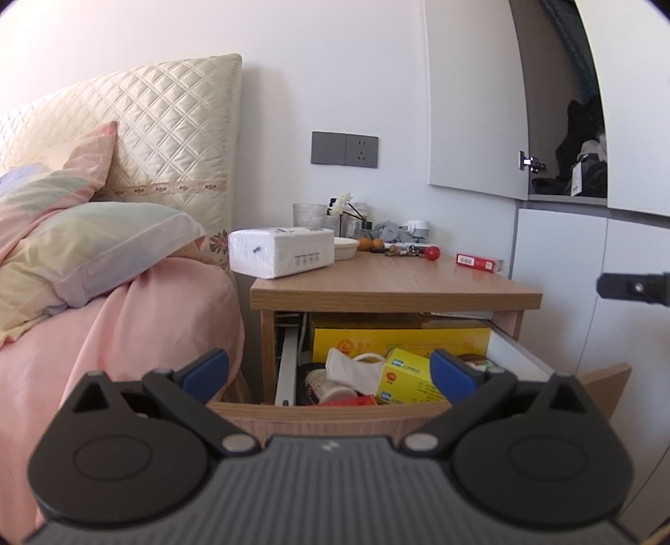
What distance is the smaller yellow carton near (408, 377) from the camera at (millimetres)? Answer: About 305 millimetres
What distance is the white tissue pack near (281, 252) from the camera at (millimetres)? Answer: About 371 millimetres
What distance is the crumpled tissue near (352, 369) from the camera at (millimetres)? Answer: About 341 millimetres
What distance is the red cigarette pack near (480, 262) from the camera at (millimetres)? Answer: About 514 millimetres
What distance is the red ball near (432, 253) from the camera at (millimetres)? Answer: About 584 millimetres
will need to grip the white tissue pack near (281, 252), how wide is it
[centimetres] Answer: About 6.0 centimetres
